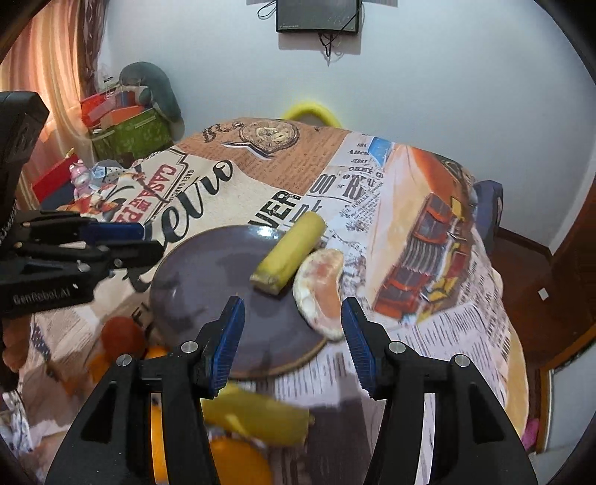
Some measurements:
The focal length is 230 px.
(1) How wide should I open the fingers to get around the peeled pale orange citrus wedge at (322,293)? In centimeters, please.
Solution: 4.6cm
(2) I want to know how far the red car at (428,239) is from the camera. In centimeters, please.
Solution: 28.5cm
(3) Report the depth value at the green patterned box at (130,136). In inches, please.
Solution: 40.6in
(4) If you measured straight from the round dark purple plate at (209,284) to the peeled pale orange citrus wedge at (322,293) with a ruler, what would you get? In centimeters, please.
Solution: 12.1cm
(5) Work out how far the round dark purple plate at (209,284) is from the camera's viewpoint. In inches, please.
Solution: 9.4in
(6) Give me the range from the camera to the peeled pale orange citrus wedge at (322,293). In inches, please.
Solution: 8.5in
